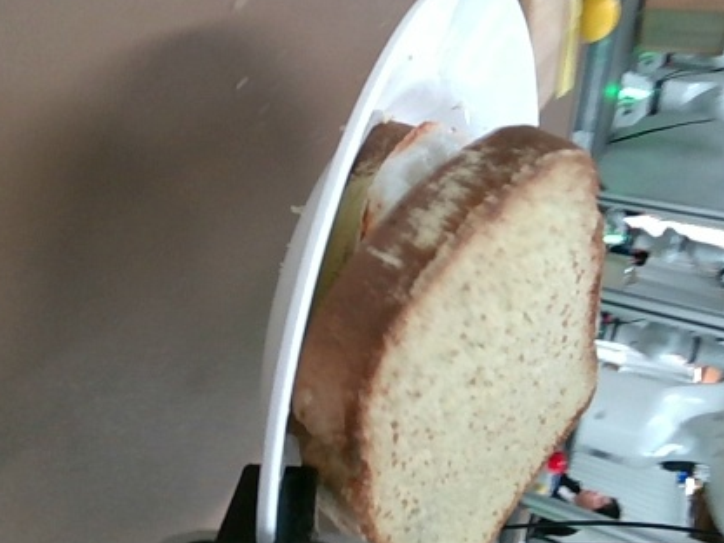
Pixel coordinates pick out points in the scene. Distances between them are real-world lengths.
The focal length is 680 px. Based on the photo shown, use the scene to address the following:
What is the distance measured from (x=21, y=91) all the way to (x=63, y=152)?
23mm

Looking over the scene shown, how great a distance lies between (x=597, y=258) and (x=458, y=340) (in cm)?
6.5

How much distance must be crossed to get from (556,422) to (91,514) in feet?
0.547

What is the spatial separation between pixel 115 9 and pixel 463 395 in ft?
0.515

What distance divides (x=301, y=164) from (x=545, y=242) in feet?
0.656

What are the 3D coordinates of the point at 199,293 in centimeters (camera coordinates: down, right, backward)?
(0.9, -6.8, -27.9)

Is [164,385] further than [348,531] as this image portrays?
Yes

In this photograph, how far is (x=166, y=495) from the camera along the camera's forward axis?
0.947 ft

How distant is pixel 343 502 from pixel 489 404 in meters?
0.048

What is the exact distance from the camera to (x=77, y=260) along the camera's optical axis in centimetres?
21.1

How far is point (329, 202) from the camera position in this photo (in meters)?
0.127

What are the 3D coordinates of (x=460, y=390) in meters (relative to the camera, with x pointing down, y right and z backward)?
(0.027, 0.022, -0.156)

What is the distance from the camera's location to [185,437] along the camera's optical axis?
0.292m

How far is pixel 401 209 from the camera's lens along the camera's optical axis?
0.141 meters

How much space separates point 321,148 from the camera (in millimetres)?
359

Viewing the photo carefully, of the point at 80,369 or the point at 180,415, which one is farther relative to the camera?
the point at 180,415

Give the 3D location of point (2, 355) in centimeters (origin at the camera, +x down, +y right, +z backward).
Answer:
(2.5, -10.6, -19.2)

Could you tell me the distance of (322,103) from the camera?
0.348m

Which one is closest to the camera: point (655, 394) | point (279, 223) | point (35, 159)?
point (35, 159)

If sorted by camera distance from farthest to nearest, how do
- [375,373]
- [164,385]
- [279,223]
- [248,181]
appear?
[279,223]
[248,181]
[164,385]
[375,373]

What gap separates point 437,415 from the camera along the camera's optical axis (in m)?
0.152

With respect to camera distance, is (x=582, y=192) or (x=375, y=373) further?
(x=582, y=192)

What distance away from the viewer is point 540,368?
0.187m
